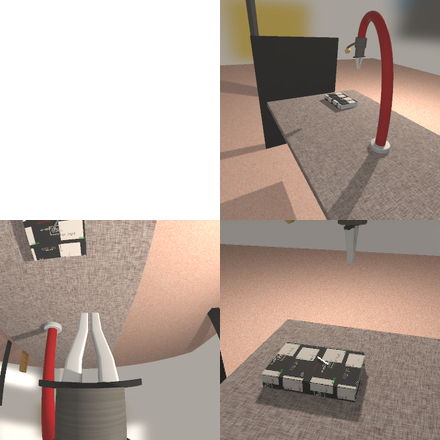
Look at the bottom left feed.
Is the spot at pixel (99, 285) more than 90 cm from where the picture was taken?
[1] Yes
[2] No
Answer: 2
